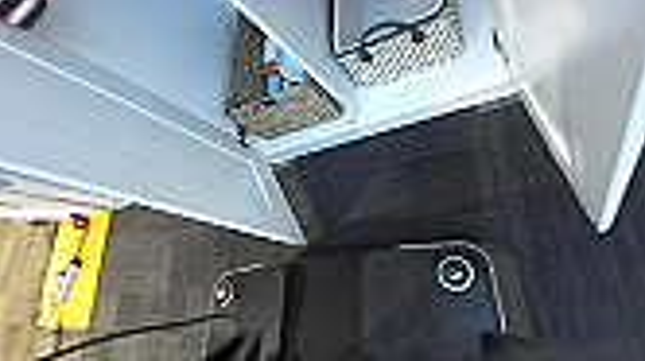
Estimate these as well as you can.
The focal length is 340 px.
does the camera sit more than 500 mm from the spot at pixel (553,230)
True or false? True.
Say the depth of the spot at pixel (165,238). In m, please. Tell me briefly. The camera sees the spot at pixel (165,238) at a depth of 1.473 m.
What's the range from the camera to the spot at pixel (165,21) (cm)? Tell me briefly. The camera is separated from the spot at pixel (165,21) by 93.8 cm.
